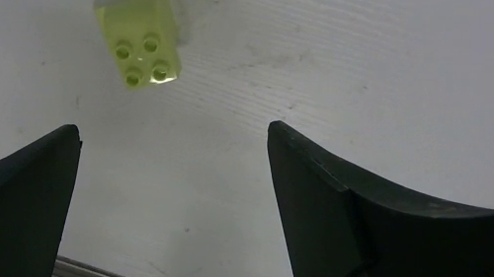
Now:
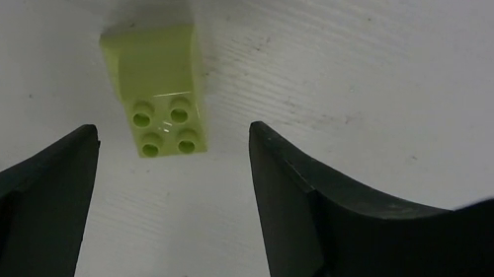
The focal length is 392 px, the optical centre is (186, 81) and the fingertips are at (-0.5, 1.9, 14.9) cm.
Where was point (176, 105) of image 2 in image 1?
[148, 38]
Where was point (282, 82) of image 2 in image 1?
[240, 29]
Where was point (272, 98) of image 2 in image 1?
[233, 43]
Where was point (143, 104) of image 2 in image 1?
[124, 43]
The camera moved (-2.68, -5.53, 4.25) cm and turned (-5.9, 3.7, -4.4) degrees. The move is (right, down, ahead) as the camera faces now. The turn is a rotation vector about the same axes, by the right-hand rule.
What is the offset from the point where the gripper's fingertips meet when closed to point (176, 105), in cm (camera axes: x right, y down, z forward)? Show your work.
Match in image 1: (148, 38)
Lens distortion: small
With the camera's turn undone = (148, 38) rotated by (5.9, -3.7, 4.4) degrees = (126, -8)
Disparity in y = -8 - 105 = -113 px
Pixels from centre = -8 - 81 = -89 px
Depth = (focal length * move down - pixels from centre * move ahead) / disparity = (392 * (-5.53) - (-89) * 4.25) / (-113) = (-2167.76 - (-378.25)) / (-113) = -1789.51 / (-113) = 15.8 cm
Right of the camera = (x - centre x) * depth / focal length = (176 - 186) * 15.8 / 392 = -0.4 cm
Down from the camera = (y - centre y) * depth / focal length = (105 - 81) * 15.8 / 392 = 1.0 cm
Offset = (right, down, depth) - fingertips = (-0.4, 1.0, 15.8) - (-0.5, 1.9, 14.9) = (0.1, -0.9, 0.9) cm
Between the fingers? maybe
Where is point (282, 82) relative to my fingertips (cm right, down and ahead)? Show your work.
Match in image 1: (240, 29)
Lens distortion: small
With the camera's turn undone = (240, 29) rotated by (5.9, -3.7, 4.4) degrees = (221, -9)
Disparity in y = -9 - 82 = -91 px
Pixels from centre = -9 - 81 = -90 px
Depth = (focal length * move down - pixels from centre * move ahead) / disparity = (392 * (-5.53) - (-90) * 4.25) / (-91) = (-2167.76 - (-382.5)) / (-91) = -1785.26 / (-91) = 19.6 cm
Right of the camera = (x - centre x) * depth / focal length = (282 - 186) * 19.6 / 392 = 4.8 cm
Down from the camera = (y - centre y) * depth / focal length = (82 - 81) * 19.6 / 392 = 0.1 cm
Offset = (right, down, depth) - fingertips = (4.8, 0.1, 19.6) - (-0.5, 1.9, 14.9) = (5.3, -1.8, 4.7) cm
Between the fingers? no
